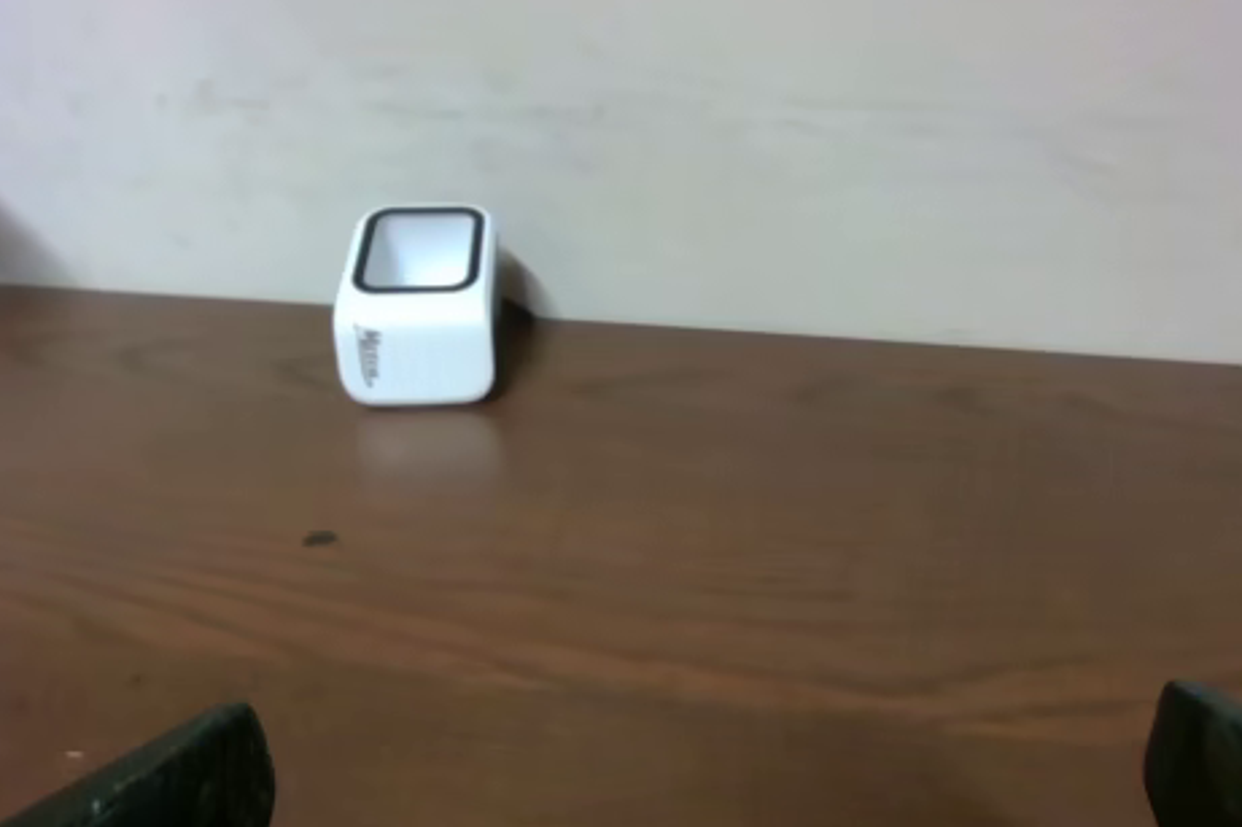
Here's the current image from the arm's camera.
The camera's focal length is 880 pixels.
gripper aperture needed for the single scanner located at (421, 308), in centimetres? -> 8.9
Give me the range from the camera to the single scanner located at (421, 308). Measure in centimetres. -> 47.7
